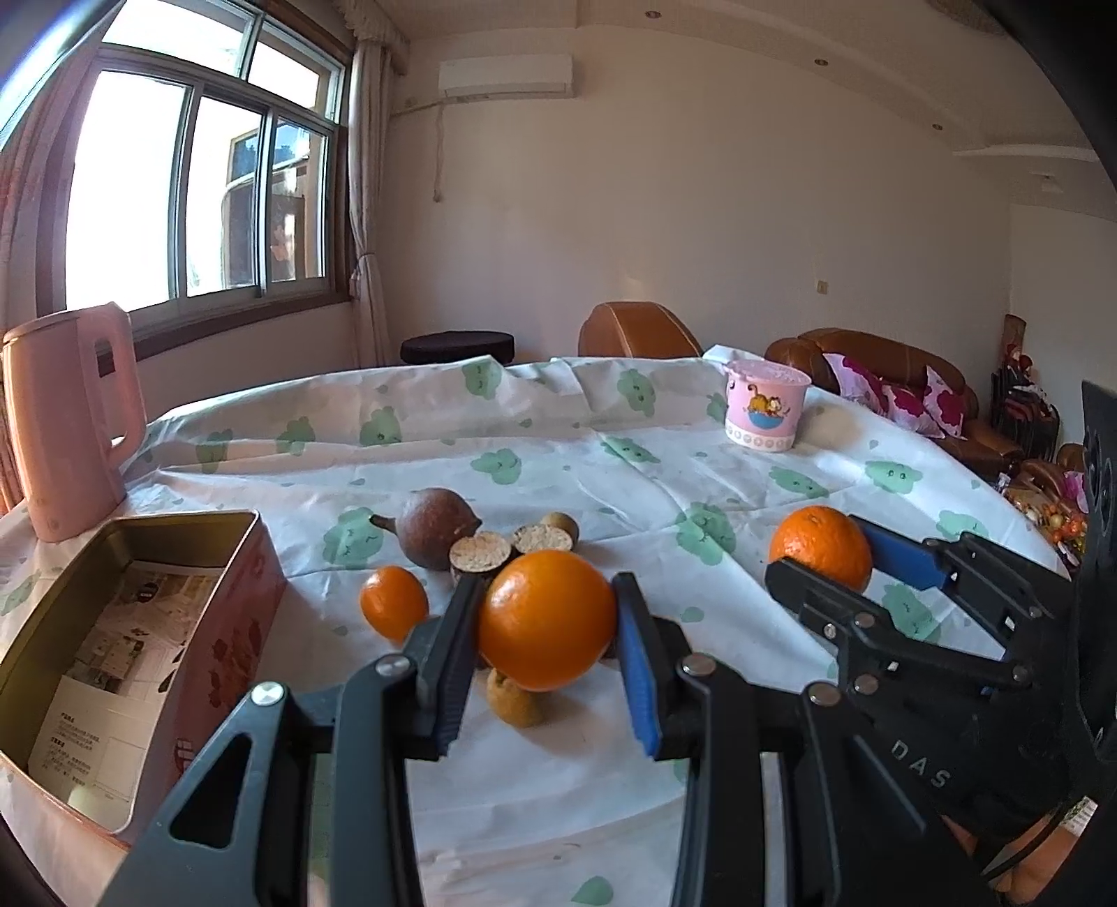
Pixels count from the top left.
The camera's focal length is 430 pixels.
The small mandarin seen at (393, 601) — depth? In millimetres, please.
183 millimetres or so.
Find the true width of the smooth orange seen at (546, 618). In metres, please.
Best guess: 0.03 metres.
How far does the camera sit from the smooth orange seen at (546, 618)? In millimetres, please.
Somewhere near 97 millimetres.
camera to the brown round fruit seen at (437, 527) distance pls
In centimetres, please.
Somewhere near 22 centimetres.
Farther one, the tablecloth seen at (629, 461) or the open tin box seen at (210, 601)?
The tablecloth is farther.
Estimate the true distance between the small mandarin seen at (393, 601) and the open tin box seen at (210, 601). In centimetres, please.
approx 9 centimetres
